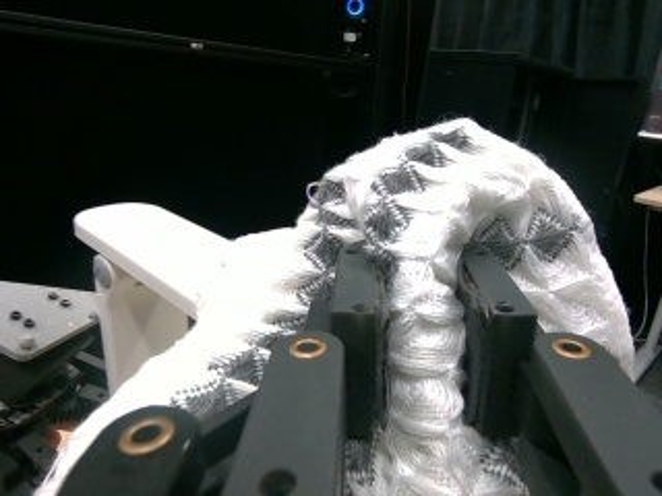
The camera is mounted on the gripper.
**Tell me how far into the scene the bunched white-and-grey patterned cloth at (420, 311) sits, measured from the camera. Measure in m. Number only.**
0.08

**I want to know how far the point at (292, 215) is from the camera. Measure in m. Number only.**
1.69

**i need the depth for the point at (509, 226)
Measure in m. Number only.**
0.09

